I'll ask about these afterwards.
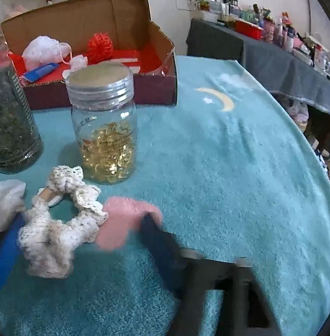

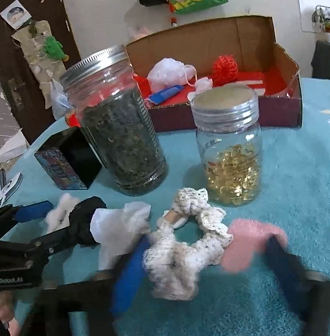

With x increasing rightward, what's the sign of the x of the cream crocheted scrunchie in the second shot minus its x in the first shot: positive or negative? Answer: positive
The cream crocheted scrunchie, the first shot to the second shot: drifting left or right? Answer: right
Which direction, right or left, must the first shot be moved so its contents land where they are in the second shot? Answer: right
